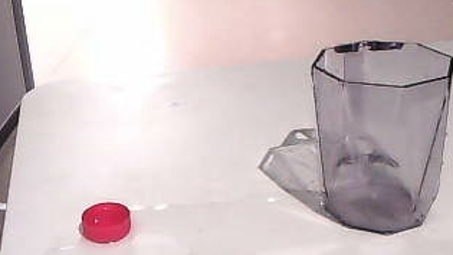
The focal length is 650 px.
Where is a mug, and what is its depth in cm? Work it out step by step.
Position in the image: (378, 136)
Endpoints: (363, 228), (385, 42)
Size in pixels = √((385 - 363)² + (228 - 42)²) = 187 px
Actual size ≈ 12.1 cm
Depth = focal length × actual size / size in pixels = 650 × 12.1 / 187 = 42.1 cm
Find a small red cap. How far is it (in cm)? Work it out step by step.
Position in the image: (108, 224)
Endpoints: (81, 223), (131, 223)
Size in pixels = 131 - 81 = 50 px
Actual size ≈ 3.4 cm
Depth = focal length × actual size / size in pixels = 650 × 3.4 / 50 = 44.2 cm
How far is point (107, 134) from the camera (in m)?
0.597
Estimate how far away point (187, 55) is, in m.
2.782
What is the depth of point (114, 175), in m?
0.526
